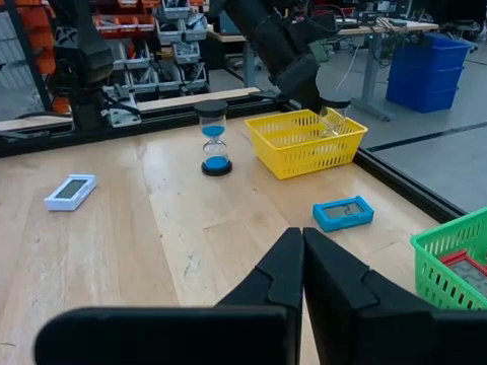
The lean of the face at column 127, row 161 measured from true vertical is 90°.
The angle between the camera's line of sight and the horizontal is 32°.
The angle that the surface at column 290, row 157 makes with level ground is 84°.
